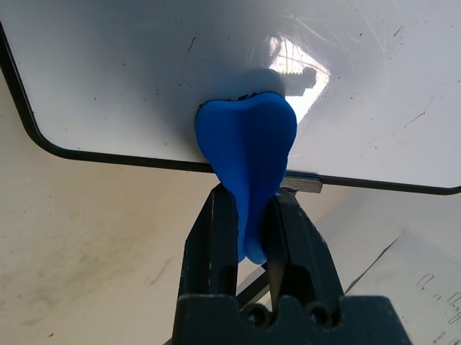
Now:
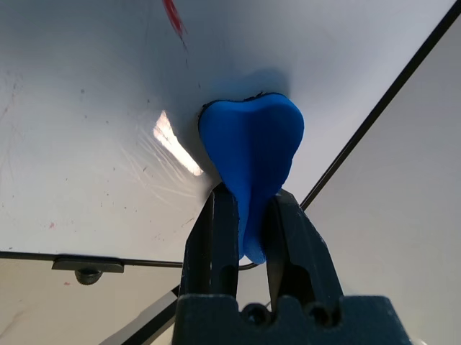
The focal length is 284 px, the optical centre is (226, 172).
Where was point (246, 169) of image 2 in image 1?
moved
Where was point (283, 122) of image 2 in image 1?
moved
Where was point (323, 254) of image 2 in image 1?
on the gripper
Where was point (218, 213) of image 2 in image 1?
on the gripper
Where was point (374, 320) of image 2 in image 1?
on the gripper
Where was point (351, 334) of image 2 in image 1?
on the gripper
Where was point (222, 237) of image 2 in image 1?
on the gripper
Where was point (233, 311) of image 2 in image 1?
on the gripper
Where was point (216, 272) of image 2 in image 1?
on the gripper
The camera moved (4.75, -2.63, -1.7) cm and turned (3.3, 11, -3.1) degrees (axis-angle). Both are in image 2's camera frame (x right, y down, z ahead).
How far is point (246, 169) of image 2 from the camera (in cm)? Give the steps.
Same point in image 1: it moved, so can't triangulate
Depth by eye ~ 10.7 cm
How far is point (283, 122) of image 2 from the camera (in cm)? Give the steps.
Same point in image 1: it moved, so can't triangulate
Depth by eye ~ 9.9 cm
